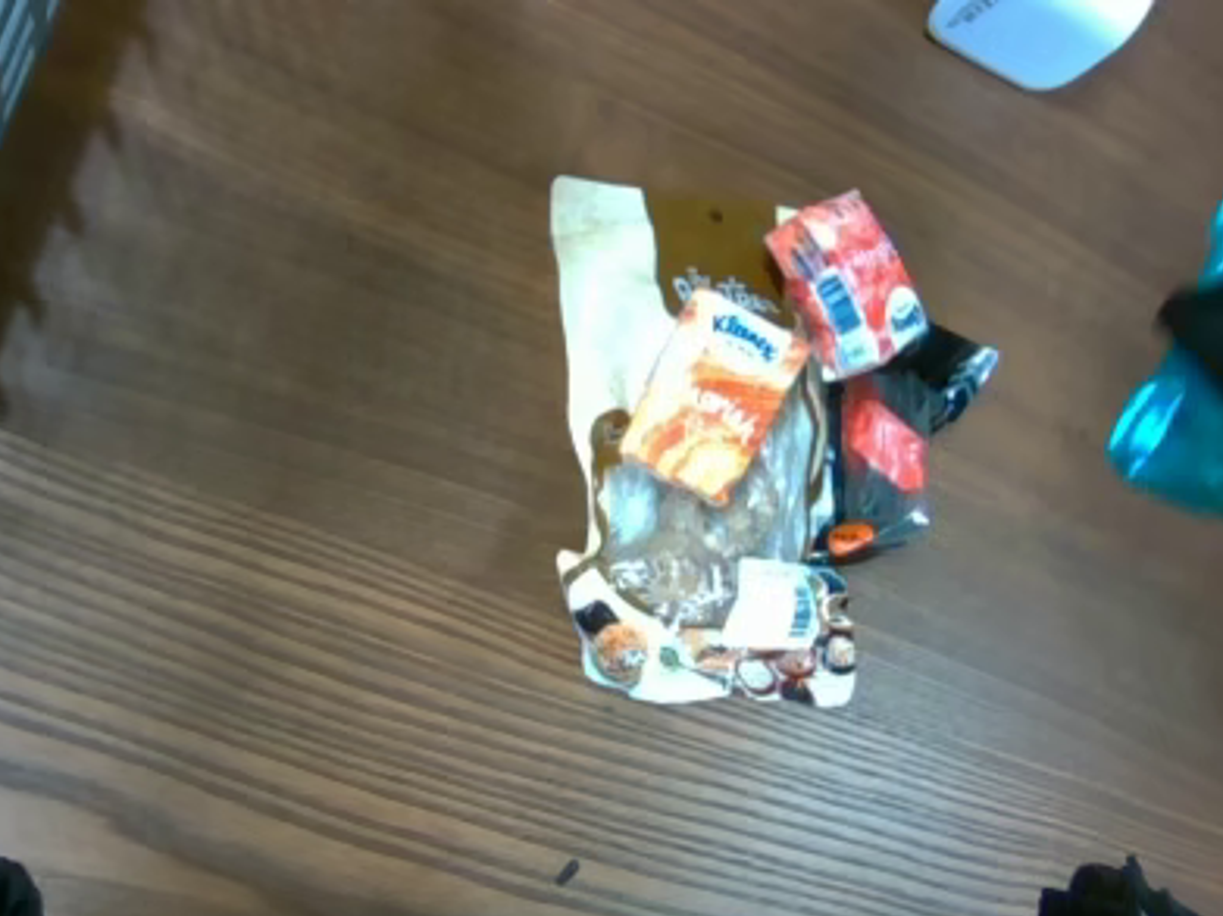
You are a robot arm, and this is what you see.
The true length of the packet at x=849, y=292, not its pixel size, is 7.2 centimeters.
Side to side, the width of the packet at x=849, y=292 is about 4.9 centimeters.
From the look of it, the packet at x=849, y=292 is 43.1 centimeters from the camera.
